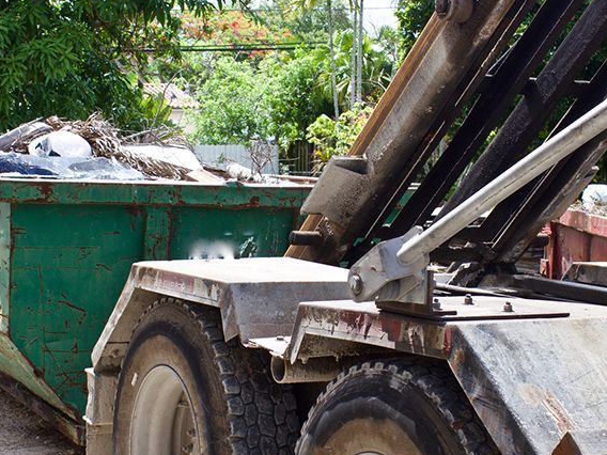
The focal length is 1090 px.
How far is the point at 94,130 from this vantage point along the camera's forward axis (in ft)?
23.4

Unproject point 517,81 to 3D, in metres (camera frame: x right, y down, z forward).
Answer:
(0.68, -0.47, 3.51)

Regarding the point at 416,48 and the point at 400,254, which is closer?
the point at 400,254

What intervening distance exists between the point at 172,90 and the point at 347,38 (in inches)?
231

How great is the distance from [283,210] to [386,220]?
6.59ft

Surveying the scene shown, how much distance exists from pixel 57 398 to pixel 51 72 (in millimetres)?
8011

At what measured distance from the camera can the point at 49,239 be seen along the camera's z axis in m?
5.22

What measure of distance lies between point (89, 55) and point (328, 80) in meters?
20.7

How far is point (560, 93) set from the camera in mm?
3586

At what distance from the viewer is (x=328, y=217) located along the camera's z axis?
12.6 ft

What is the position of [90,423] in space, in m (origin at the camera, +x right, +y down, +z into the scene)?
(-0.85, 0.78, 4.33)

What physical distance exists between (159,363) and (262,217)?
6.64 ft

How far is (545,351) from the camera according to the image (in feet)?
7.96

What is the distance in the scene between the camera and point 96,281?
17.5 feet

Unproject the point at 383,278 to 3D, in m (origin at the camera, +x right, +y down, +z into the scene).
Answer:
(0.19, 0.12, 2.63)

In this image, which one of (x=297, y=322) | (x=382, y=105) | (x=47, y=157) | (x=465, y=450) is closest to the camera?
(x=465, y=450)

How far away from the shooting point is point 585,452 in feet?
6.82

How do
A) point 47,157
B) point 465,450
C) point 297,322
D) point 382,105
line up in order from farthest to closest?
point 47,157 > point 382,105 > point 297,322 > point 465,450

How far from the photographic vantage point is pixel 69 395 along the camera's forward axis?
5324mm

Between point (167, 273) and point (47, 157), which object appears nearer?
point (167, 273)

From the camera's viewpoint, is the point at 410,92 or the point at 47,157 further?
the point at 47,157

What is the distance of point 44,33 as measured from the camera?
13.1 m

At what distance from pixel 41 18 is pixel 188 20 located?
383 inches
